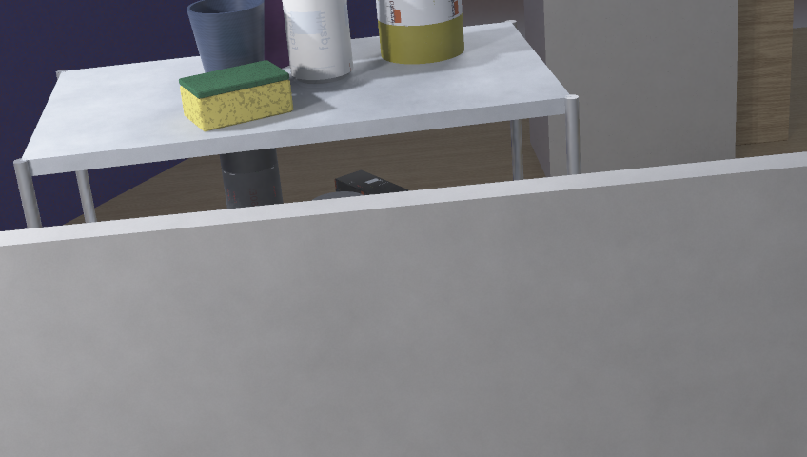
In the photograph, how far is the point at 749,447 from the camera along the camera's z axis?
73.3 centimetres

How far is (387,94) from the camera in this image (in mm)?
1215

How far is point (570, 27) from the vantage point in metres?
4.123

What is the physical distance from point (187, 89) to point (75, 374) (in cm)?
52.0

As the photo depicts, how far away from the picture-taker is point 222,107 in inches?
45.47

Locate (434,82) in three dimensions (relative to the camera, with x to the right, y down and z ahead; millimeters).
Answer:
(30, -142, 1239)

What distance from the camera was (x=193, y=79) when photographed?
1.181m

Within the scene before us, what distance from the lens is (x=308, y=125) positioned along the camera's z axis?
1151 mm

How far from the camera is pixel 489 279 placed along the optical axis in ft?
2.233

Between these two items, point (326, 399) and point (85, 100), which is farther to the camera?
point (85, 100)

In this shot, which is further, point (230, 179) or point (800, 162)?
point (230, 179)

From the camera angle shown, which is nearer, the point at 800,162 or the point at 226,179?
the point at 800,162

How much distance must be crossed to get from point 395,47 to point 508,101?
0.607 feet

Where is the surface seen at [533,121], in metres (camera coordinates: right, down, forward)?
(0.469, -0.387, 4.614)

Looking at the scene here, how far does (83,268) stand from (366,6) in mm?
5282

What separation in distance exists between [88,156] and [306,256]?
52.2cm

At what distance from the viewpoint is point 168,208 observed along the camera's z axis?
446.1cm
